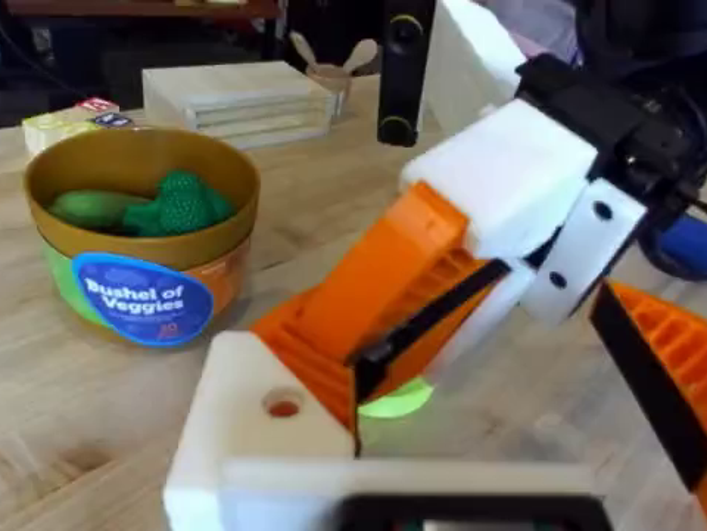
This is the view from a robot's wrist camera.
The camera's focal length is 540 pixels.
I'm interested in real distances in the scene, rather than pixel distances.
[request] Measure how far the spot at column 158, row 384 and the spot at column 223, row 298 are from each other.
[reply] 6.6 centimeters
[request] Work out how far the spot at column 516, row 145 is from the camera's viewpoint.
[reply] 16.2 centimeters
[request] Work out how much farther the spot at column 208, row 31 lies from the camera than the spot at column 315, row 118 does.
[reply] 250.1 centimeters
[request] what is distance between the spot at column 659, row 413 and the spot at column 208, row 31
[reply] 345.8 centimeters
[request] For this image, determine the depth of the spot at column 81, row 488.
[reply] 27.4 centimeters
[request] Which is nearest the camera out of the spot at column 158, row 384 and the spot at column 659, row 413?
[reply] the spot at column 659, row 413
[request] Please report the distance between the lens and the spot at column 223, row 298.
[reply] 35.1 centimeters
